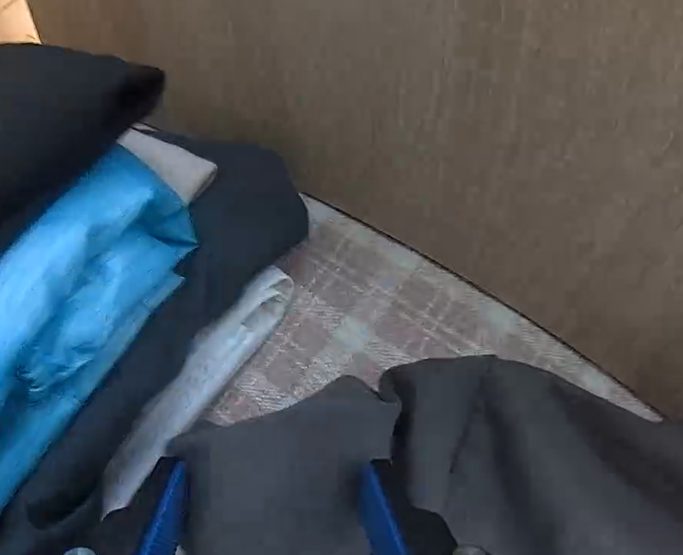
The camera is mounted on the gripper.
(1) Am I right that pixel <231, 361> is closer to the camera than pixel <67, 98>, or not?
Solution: Nope
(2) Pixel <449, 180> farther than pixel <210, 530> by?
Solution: About 52 mm
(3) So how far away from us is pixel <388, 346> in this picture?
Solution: About 180 mm
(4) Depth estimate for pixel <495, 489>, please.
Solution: About 147 mm
